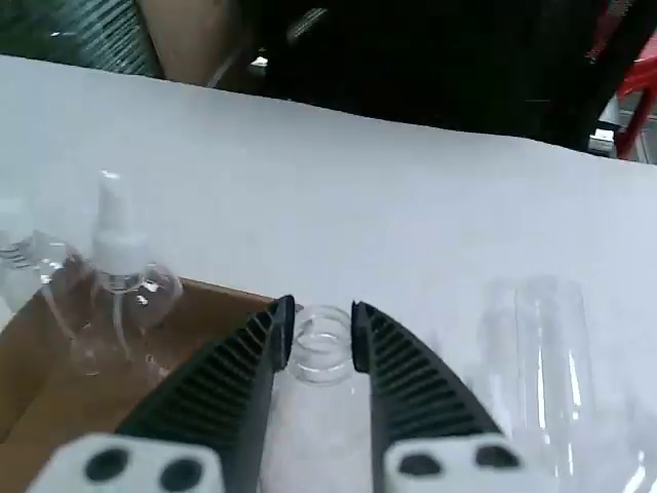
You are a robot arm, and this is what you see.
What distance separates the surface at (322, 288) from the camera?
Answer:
33.2 cm
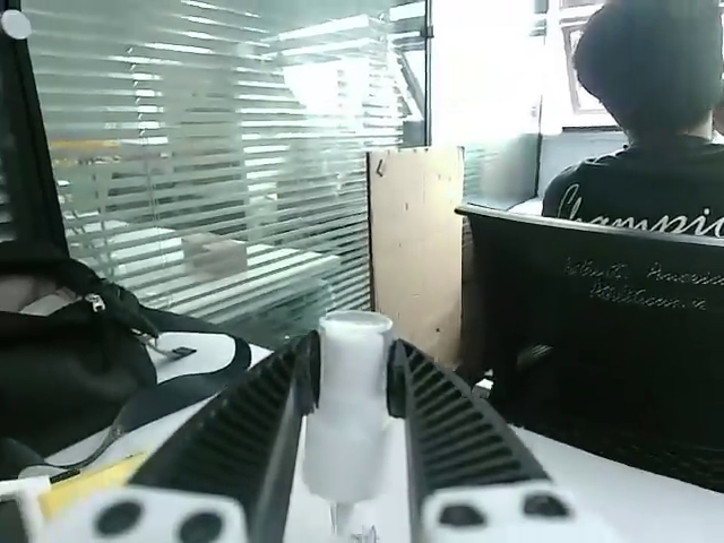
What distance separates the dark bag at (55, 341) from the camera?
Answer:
50.9 cm
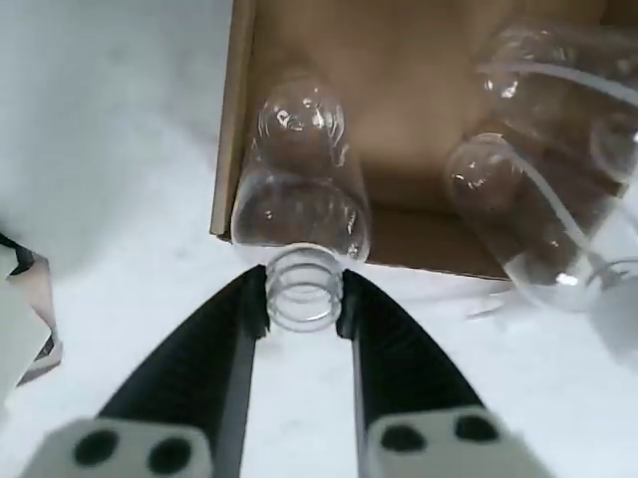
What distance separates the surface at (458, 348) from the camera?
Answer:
26.8 cm
